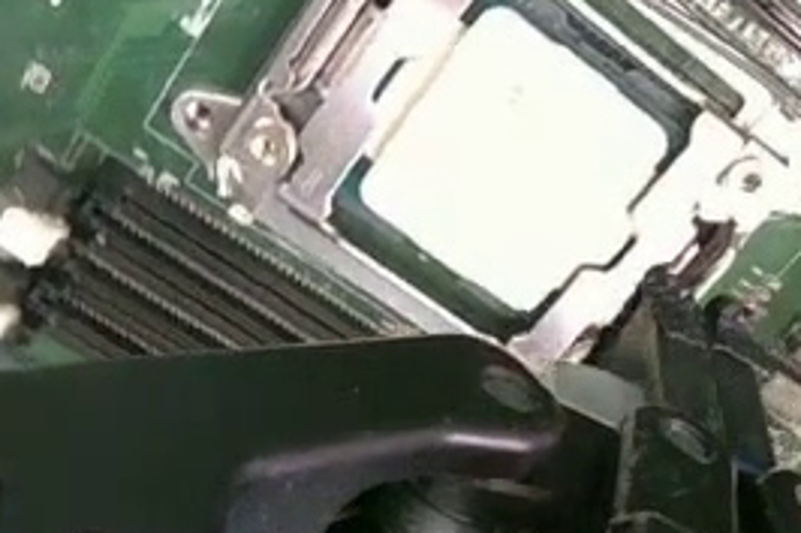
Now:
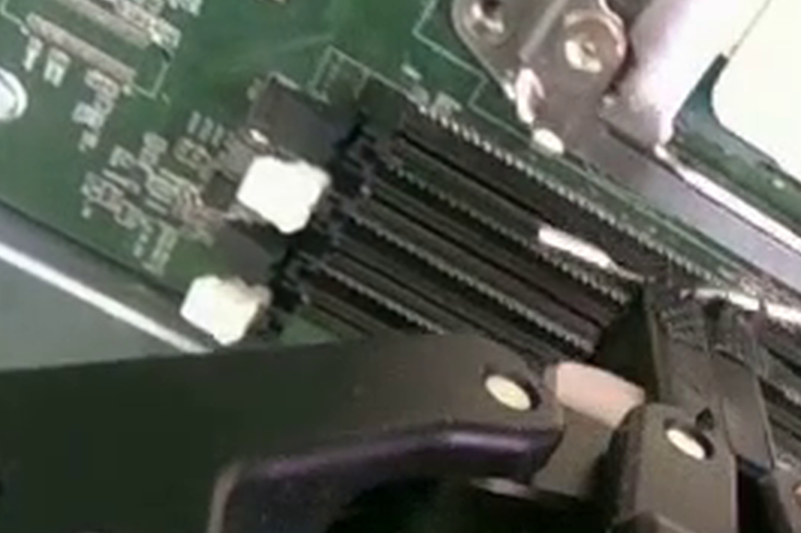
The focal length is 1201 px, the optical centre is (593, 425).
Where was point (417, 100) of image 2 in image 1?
[144, 175]
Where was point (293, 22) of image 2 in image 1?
[50, 109]
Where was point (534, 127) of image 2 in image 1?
[232, 202]
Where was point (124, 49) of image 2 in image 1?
out of view
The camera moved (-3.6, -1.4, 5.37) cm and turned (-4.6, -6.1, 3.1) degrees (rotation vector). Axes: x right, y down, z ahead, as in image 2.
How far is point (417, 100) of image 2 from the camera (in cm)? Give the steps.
Match in image 1: (144, 175)
Lens distortion: small
With the camera's turn undone = (144, 175) rotated by (4.6, 6.1, -3.1) degrees = (263, 104)
Disparity in x = 263 - 417 = -154 px
Pixels from centre = 263 - 593 = -330 px
Depth = (focal length * move right - pixels from centre * move ahead) / disparity = (1201 * (-3.6) - (-330) * 5.37) / (-154) = (-4323.6 - (-1772.1)) / (-154) = -2551.5 / (-154) = 16.6 cm
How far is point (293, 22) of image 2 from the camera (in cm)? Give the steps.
Match in image 1: (50, 109)
Lens distortion: small
With the camera's turn undone = (50, 109) rotated by (4.6, 6.1, -3.1) degrees = (169, 45)
Disparity in x = 169 - 293 = -124 px
Pixels from centre = 169 - 593 = -424 px
Depth = (focal length * move right - pixels from centre * move ahead) / disparity = (1201 * (-3.6) - (-424) * 5.37) / (-124) = (-4323.6 - (-2276.88)) / (-124) = -2046.72 / (-124) = 16.5 cm
